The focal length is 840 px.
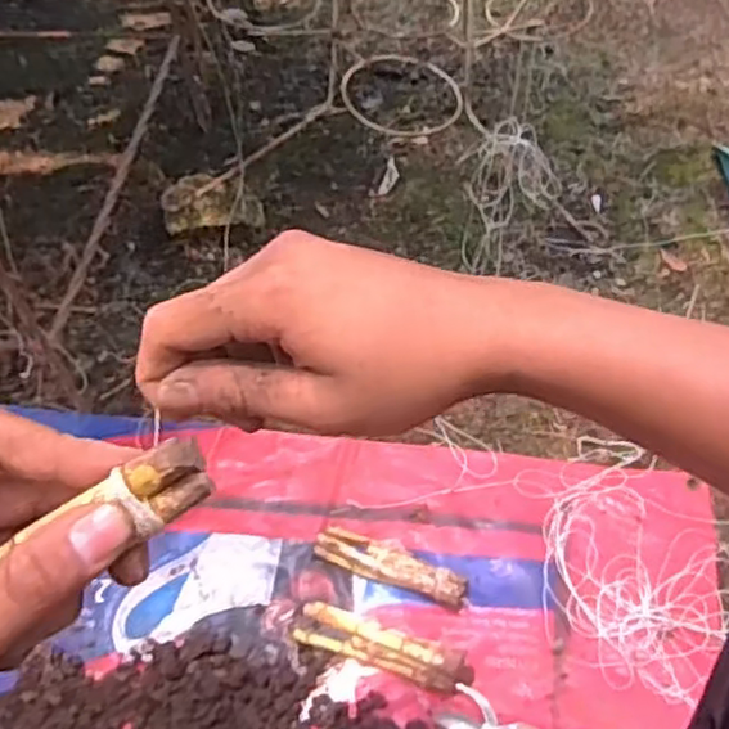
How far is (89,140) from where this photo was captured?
3.885 feet

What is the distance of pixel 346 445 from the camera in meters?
0.894

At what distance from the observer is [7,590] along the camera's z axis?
255mm

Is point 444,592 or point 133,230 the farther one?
point 133,230

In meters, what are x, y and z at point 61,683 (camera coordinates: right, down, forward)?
(-0.254, 0.269, 0.784)

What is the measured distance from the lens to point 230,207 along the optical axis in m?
1.051

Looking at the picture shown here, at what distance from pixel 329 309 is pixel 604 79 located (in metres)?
1.101

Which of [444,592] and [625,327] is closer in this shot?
[625,327]

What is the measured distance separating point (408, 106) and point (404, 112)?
0.016 metres

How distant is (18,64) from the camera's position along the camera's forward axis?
1.323 meters

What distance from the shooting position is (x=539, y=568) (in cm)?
79.3

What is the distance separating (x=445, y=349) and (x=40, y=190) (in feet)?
3.194

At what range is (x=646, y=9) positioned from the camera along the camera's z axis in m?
1.362

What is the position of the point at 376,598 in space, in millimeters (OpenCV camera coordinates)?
(15, 210, 792)

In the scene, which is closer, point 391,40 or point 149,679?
point 149,679

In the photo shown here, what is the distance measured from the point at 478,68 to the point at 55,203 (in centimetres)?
63.3

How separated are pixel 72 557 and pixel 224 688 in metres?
0.529

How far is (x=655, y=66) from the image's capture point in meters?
1.265

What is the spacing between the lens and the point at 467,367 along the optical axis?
30.8 centimetres

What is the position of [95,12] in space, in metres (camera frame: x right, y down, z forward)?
(-0.431, -0.577, 1.391)

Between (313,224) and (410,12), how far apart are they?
0.515 m

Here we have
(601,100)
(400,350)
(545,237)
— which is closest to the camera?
(400,350)

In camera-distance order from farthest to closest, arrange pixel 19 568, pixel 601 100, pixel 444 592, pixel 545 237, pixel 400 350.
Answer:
pixel 601 100 → pixel 545 237 → pixel 444 592 → pixel 400 350 → pixel 19 568
